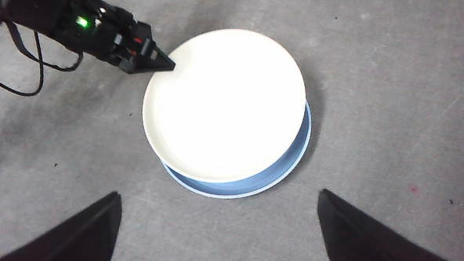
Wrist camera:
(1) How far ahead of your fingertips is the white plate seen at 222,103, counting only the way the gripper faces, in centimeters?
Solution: Approx. 30.4 centimeters
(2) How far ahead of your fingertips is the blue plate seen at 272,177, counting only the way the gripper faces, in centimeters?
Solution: Approx. 25.1 centimeters
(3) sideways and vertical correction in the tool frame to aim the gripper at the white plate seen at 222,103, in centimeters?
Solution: 0.4 centimeters to the right; 6.9 centimeters down
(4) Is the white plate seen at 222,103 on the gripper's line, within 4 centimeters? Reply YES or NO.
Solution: NO
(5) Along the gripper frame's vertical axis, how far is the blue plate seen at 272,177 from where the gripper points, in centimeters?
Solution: 14.1 centimeters down
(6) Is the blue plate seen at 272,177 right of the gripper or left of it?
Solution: Right
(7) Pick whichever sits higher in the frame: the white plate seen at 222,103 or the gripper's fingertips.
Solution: The white plate seen at 222,103
